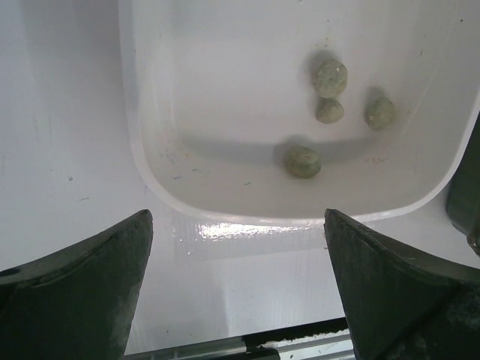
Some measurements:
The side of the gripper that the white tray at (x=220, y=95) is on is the left.
